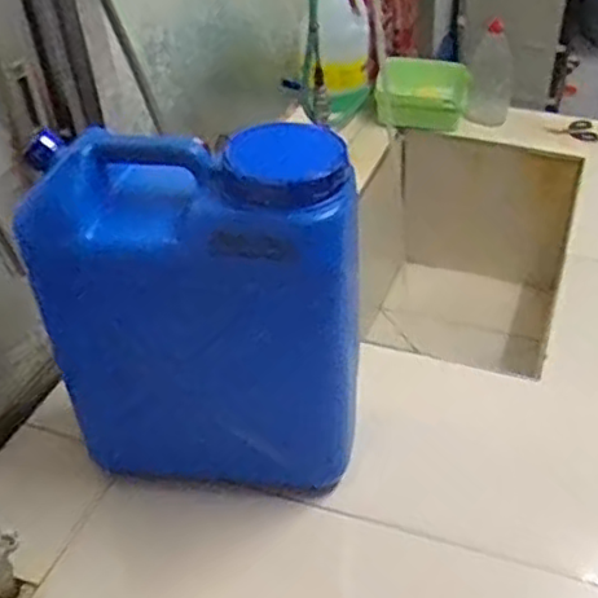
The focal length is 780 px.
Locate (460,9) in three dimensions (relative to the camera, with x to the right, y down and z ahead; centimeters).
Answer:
(54.3, -97.6, 256.2)

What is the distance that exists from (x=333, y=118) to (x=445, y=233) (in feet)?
1.243

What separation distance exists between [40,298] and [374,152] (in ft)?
3.298

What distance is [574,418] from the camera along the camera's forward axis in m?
1.033

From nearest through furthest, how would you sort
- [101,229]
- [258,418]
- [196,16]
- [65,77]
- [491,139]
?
[101,229]
[258,418]
[65,77]
[196,16]
[491,139]

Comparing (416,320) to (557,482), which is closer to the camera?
(557,482)

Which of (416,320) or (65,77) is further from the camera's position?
(416,320)

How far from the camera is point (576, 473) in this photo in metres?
1.040

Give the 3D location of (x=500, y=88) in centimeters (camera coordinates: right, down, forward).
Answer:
(40.8, -42.8, 154.0)

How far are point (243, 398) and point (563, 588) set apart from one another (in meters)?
0.416

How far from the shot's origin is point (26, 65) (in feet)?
3.081

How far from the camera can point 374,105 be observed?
5.218 ft

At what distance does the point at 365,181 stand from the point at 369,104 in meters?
0.190

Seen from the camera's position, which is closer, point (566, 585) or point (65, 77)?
point (566, 585)

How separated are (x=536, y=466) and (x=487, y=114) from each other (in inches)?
31.54

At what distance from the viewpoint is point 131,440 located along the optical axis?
35.33 inches

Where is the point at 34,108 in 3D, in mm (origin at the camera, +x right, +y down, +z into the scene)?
(-313, -228, 960)

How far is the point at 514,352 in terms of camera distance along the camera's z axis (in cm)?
161.6

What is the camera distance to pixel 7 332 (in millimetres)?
1048

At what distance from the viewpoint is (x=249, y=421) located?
2.796 feet

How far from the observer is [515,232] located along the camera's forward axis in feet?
5.345

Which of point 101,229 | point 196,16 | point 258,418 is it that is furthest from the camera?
point 196,16

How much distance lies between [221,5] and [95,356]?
2.409 feet
